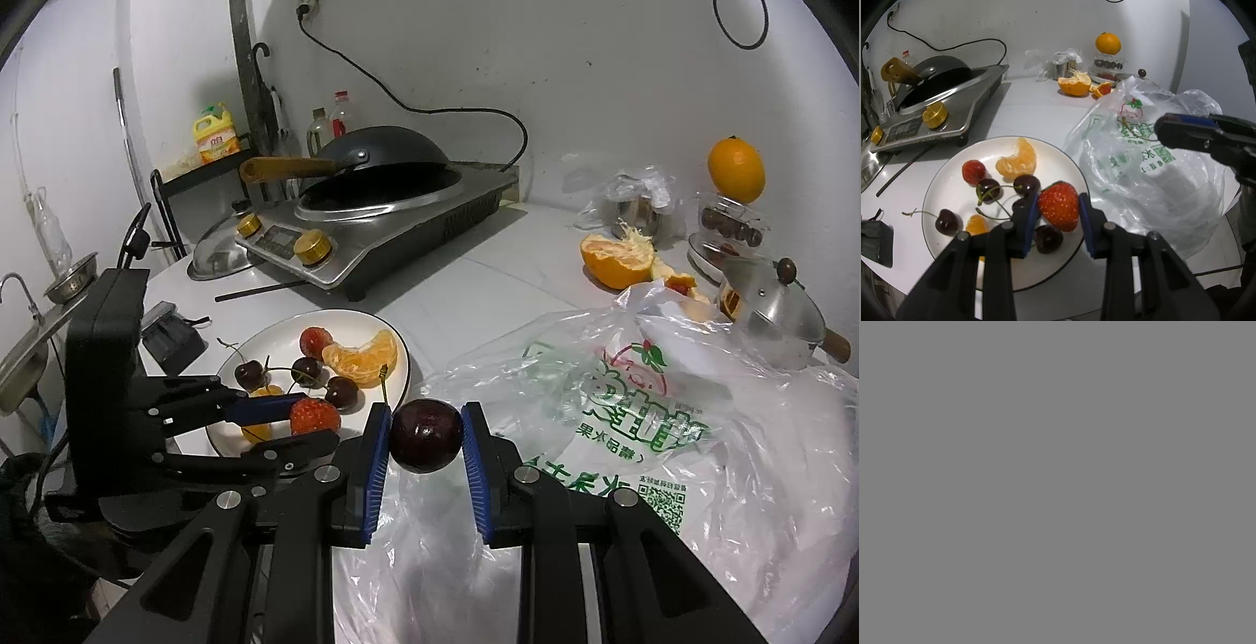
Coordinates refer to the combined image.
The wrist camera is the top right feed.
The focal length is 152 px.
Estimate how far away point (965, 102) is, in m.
0.192
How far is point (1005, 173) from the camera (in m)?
0.152
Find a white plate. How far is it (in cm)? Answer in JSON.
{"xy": [935, 178], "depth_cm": 14.0}
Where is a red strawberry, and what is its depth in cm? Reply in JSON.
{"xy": [1060, 206], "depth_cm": 10.4}
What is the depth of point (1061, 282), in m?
0.104
